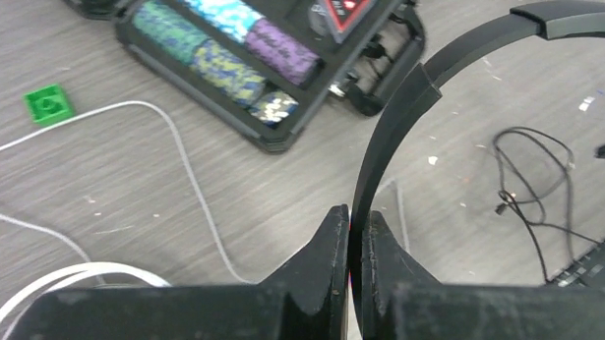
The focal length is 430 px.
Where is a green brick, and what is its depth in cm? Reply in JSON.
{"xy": [49, 107], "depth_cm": 41.7}
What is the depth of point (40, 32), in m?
0.451
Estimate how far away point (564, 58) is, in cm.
56.8
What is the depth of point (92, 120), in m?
0.443
